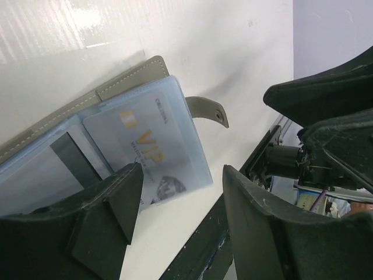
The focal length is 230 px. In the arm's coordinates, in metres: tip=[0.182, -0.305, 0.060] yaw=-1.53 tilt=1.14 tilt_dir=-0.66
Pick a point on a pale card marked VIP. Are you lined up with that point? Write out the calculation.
Pale card marked VIP: pixel (146, 149)
Going straight down, the gripper lands at: (154, 162)
Error right in the picture ≈ -0.005 m
Error up in the picture ≈ 0.010 m
Picture right, in the arm's axes = (cos(yaw), sin(yaw)) = (cos(-1.53), sin(-1.53)) = (0.041, -0.999)
Picture up, in the arm's axes = (-sin(yaw), cos(yaw)) = (0.999, 0.041)
Move = error right × picture right + error up × picture up = -0.005 × (0.041, -0.999) + 0.010 × (0.999, 0.041) = (0.010, 0.005) m
Goal = tip + move = (0.182, -0.305) + (0.010, 0.005) = (0.192, -0.300) m
Distance to move = √(0.010² + 0.005²) = 0.011 m
Lined up (within 0.02 m)? 0.011 < 0.02, so yes
